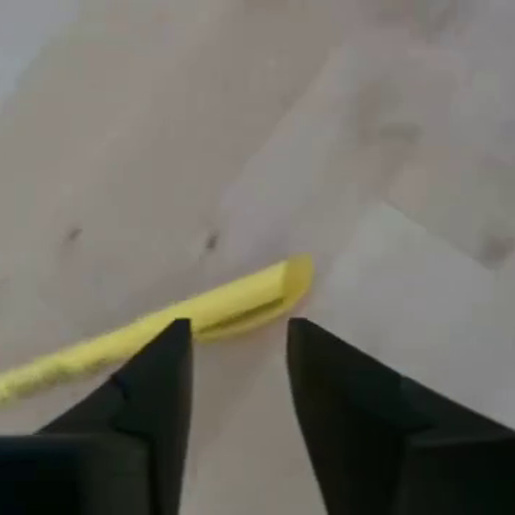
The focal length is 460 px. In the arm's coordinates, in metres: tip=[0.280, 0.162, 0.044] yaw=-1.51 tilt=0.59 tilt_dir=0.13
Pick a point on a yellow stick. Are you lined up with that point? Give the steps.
Yellow stick: pixel (231, 309)
Where the gripper would land: (238, 353)
Gap right in the picture ≈ -0.002 m
Gap up in the picture ≈ 0.014 m
Picture right, in the arm's axes = (cos(yaw), sin(yaw)) = (cos(-1.51), sin(-1.51)) = (0.061, -0.998)
Picture up, in the arm's axes = (-sin(yaw), cos(yaw)) = (0.998, 0.061)
Move = gap right × picture right + gap up × picture up = -0.002 × (0.061, -0.998) + 0.014 × (0.998, 0.061) = (0.014, 0.003) m
New position = tip + move = (0.280, 0.162) + (0.014, 0.003) = (0.294, 0.165) m
Length of the move = √(0.014² + 0.003²) = 0.014 m
Lined up (within 0.02 m)? 0.014 < 0.02, so yes
